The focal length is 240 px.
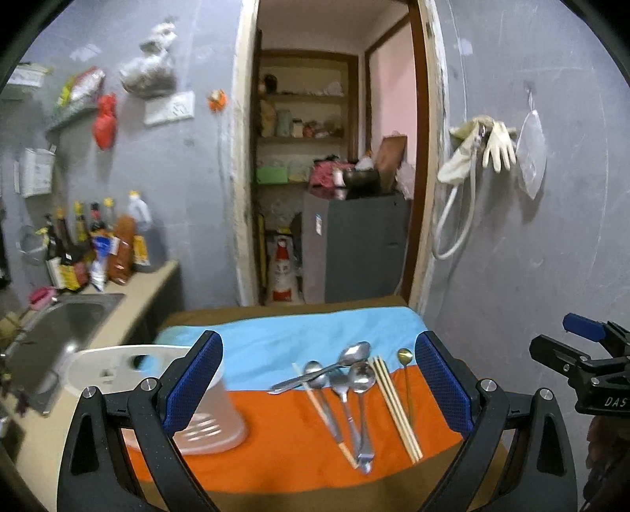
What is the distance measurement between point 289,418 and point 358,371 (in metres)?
0.121

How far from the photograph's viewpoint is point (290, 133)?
1.772 meters

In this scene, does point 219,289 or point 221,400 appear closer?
point 221,400

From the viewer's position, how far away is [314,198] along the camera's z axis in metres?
1.307

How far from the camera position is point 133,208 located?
56.1 centimetres

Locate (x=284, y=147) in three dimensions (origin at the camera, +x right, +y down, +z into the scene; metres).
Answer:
(-0.267, -0.999, 1.860)

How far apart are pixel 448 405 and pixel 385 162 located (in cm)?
150.8

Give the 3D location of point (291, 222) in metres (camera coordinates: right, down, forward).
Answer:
(-0.195, -0.335, 1.843)

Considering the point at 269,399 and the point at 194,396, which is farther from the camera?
the point at 269,399

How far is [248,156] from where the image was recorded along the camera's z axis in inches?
27.28

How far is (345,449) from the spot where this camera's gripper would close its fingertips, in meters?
0.200

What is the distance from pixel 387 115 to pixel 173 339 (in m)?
1.693

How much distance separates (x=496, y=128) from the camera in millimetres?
500

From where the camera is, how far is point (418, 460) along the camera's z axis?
0.633ft

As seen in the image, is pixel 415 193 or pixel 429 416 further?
pixel 415 193

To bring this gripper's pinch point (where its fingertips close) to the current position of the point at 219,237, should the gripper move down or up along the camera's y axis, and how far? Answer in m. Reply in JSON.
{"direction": "up", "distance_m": 0.126}

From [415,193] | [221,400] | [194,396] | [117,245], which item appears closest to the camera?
[194,396]

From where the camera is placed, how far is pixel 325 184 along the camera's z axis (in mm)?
1668

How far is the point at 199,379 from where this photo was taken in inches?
3.10

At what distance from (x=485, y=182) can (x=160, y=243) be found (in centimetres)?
113.0

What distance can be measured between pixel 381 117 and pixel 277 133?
844mm

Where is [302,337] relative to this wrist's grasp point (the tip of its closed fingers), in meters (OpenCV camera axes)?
(-0.023, 0.085, 0.261)

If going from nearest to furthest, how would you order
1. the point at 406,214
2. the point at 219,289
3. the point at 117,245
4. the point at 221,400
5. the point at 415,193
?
1. the point at 221,400
2. the point at 117,245
3. the point at 219,289
4. the point at 415,193
5. the point at 406,214

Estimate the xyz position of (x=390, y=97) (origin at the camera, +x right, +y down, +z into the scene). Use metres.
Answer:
(0.493, -1.128, 1.274)

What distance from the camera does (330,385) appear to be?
0.310 m

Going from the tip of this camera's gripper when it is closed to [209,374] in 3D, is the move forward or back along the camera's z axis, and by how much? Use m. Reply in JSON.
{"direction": "back", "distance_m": 0.042}

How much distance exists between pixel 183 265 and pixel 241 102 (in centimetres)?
56.6
